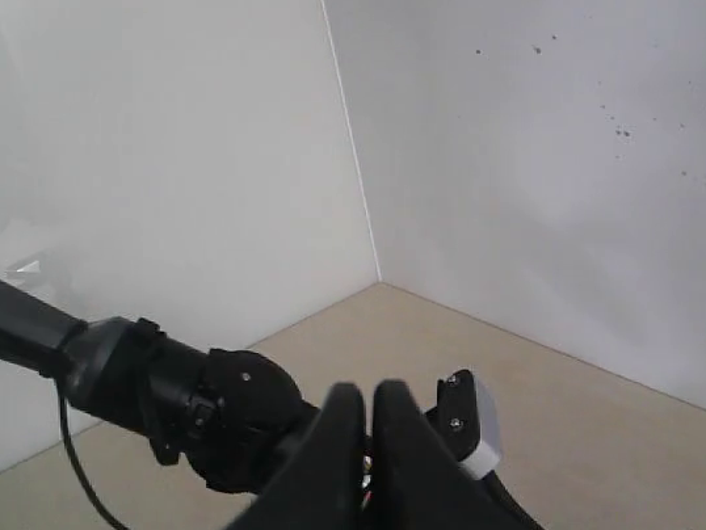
Need depth of the point at (676, 362) from the camera.
A) 129.2 cm
B) 69.3 cm
C) 20.0 cm
D) 37.2 cm
-> B) 69.3 cm
As seen in the photo, which lies farther from the camera: the point at (390, 437) or the point at (650, 333)?
A) the point at (390, 437)
B) the point at (650, 333)
-> B) the point at (650, 333)
Camera distance of the point at (17, 465)?
A) 188.6 cm
B) 88.1 cm
-> B) 88.1 cm
I'd like the distance from the camera to the point at (652, 395).
A) 334.9 cm
B) 73.9 cm
C) 157.4 cm
-> B) 73.9 cm
the depth at the point at (511, 320)?
A) 171.5 cm
B) 89.1 cm
-> B) 89.1 cm
What's the distance to the point at (47, 218) from the camera position?
A) 129.1 cm
B) 81.3 cm
-> B) 81.3 cm
